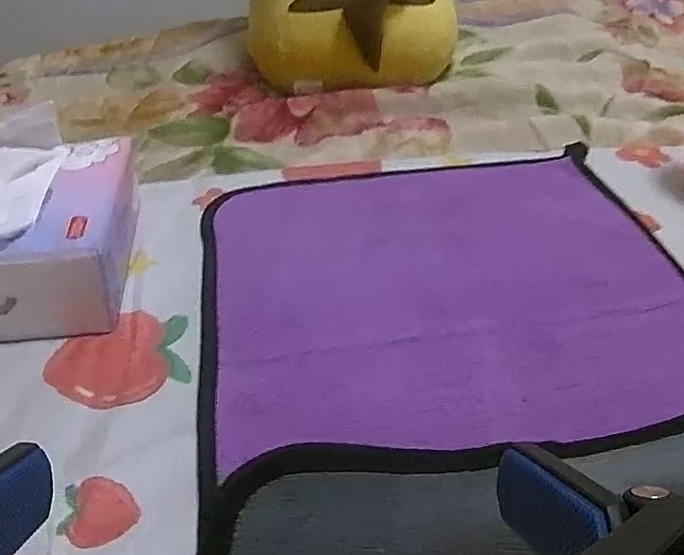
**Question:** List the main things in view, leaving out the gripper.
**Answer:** Tissue box, purple cloth with black edging, yellow object with a brown star shape, fruit-print sheet, floral fabric.

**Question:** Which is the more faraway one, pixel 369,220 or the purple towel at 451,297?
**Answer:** That would be pixel 369,220.

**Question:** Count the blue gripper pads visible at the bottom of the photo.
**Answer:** Two blue pads.

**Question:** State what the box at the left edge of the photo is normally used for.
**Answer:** It holds and dispenses tissues.

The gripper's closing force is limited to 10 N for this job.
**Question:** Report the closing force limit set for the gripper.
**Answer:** The gripper's closing force limit is 10 N.

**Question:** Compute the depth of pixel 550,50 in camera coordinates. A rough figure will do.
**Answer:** I'd estimate 33 inches.

